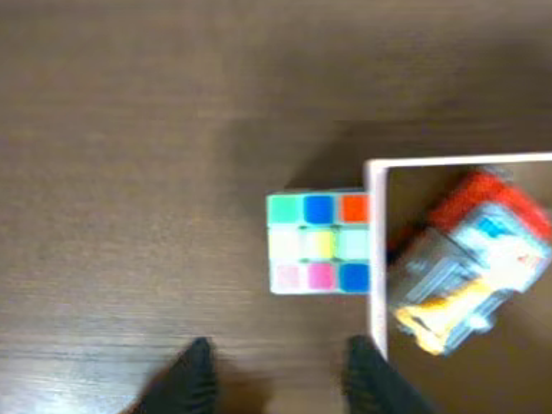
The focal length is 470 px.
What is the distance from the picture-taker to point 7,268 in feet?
1.149

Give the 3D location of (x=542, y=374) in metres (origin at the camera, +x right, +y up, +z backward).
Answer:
(0.172, -0.108, -0.297)

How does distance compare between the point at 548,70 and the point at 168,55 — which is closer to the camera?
the point at 548,70

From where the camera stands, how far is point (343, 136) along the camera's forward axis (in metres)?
0.302

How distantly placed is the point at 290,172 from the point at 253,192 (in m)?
0.029

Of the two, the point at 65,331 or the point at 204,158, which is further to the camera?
the point at 65,331

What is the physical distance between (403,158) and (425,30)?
0.266 feet

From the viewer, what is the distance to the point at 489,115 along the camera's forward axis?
28.7cm

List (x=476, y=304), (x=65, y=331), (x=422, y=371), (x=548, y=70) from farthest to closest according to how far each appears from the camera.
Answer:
(x=65, y=331) > (x=422, y=371) > (x=548, y=70) > (x=476, y=304)

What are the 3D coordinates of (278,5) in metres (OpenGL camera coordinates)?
(0.002, 0.132, -0.300)

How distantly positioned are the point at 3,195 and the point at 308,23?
25.2 centimetres

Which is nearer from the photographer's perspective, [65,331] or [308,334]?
[308,334]

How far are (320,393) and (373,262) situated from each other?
4.88 inches

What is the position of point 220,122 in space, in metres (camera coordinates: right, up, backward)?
(-0.037, 0.057, -0.314)

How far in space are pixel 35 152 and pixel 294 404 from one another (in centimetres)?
25.8

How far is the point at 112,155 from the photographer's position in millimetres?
328

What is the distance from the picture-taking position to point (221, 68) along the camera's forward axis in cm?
31.0

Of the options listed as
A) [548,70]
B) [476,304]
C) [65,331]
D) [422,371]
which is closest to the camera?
[476,304]

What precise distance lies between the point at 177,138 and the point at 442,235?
0.183 meters

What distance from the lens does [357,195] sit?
24.8cm

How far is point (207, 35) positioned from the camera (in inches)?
12.18

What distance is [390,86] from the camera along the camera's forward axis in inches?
11.59

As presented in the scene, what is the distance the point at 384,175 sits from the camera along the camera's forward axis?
0.300 m
